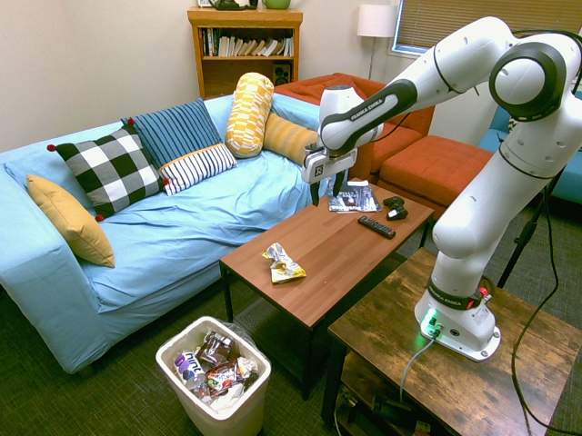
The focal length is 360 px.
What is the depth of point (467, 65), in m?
0.65
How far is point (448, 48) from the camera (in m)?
0.66
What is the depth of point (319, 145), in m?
1.00
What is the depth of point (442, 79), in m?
0.69
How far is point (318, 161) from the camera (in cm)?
99.1
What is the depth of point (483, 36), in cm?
61.9
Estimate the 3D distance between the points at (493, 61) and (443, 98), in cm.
10.8
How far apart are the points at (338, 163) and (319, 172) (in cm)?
7.7
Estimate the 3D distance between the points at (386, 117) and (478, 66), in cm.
18.6
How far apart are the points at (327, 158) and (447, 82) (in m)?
0.39
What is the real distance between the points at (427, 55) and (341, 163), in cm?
41.3
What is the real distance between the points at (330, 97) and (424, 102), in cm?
25.8
